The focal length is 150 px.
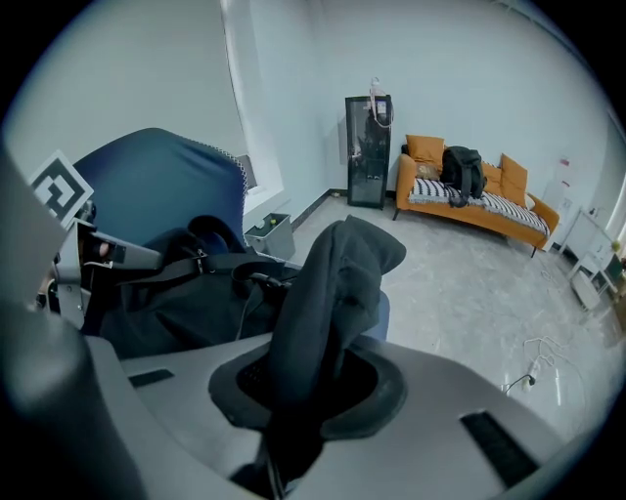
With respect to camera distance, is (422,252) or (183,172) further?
(422,252)

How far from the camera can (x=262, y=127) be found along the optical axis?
709 mm

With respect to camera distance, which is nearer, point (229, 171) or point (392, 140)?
point (229, 171)

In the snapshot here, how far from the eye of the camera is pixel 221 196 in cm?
28.0

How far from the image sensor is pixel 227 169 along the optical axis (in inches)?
10.27

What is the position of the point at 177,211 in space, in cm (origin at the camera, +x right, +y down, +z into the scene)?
(-26.8, -8.7, 22.8)

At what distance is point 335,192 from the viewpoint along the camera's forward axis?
68.37 inches

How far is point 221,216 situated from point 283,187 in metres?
0.76

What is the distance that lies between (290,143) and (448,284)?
136.6 cm

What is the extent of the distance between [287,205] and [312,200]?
45.0 centimetres

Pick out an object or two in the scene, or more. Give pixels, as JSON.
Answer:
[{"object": "glass cabinet", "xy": [369, 147]}, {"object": "bag", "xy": [176, 308]}, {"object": "orange sofa", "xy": [480, 211]}]

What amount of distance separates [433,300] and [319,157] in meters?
1.54

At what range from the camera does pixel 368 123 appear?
927mm

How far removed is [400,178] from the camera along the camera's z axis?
3.366 ft

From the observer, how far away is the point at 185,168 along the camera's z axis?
0.22 meters

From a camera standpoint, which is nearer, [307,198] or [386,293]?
[386,293]

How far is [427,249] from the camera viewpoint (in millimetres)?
887

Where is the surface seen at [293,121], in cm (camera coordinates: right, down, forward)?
(-13.3, -97.8, 85.9)
